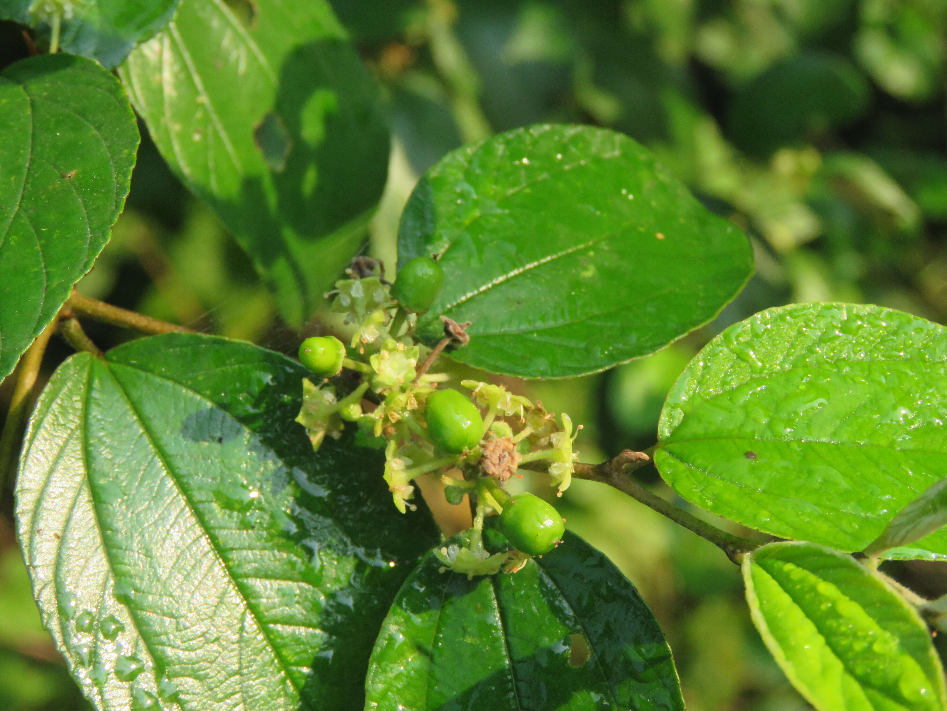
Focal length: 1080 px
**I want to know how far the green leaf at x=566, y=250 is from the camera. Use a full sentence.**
The green leaf at x=566, y=250 sits 111 mm from the camera.

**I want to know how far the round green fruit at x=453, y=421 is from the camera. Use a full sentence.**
The round green fruit at x=453, y=421 sits 89 mm from the camera.

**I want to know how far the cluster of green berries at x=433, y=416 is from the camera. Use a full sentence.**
The cluster of green berries at x=433, y=416 sits 90 mm from the camera.

